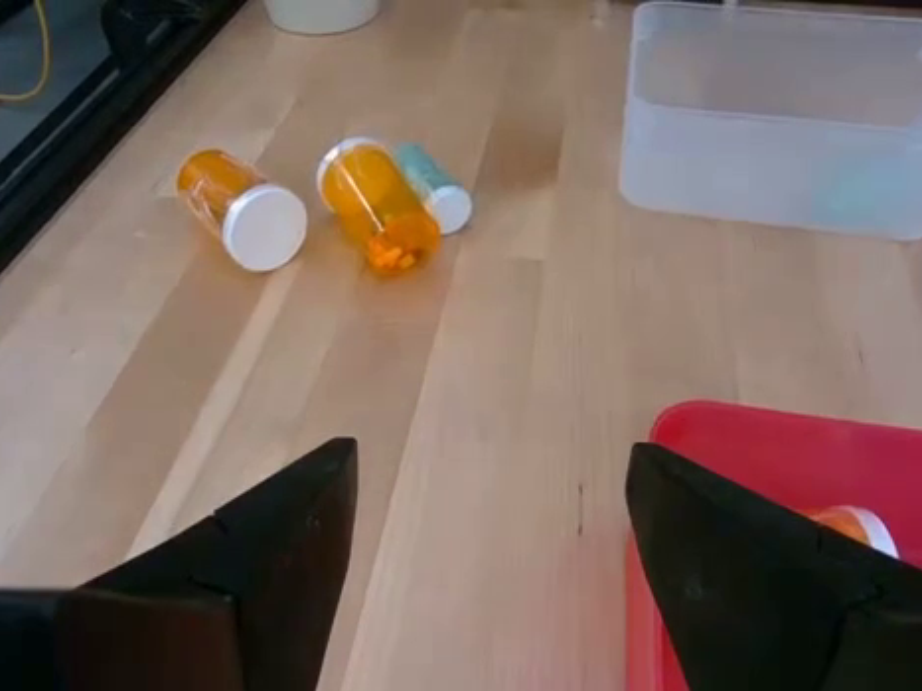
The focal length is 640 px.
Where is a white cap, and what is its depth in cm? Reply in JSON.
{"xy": [263, 226], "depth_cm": 32.5}
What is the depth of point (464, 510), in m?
0.255
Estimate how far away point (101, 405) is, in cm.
28.7
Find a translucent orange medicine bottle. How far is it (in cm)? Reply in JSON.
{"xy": [374, 200], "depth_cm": 33.0}
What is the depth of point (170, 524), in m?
0.251
